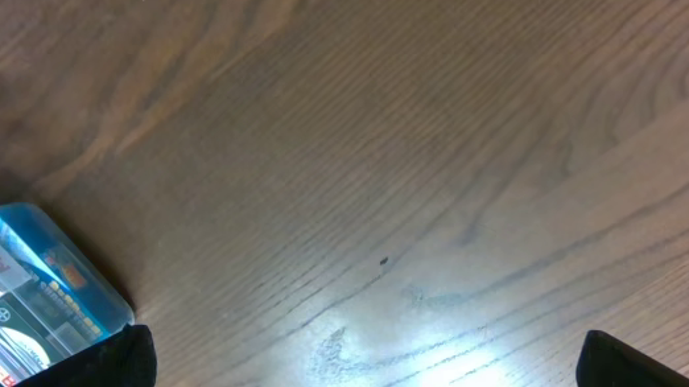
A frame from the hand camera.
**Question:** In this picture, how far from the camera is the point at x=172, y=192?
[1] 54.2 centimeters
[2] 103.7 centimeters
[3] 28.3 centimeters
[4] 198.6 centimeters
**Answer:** 3

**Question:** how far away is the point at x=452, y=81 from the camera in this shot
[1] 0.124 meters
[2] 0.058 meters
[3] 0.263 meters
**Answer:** 3

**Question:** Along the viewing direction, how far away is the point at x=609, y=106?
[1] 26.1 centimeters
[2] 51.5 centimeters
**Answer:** 1

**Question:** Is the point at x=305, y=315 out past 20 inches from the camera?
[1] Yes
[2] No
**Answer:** 2

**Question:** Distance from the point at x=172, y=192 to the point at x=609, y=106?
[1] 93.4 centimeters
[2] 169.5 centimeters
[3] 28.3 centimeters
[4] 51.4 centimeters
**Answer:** 3

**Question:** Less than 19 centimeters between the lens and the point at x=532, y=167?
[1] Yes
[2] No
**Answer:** 2

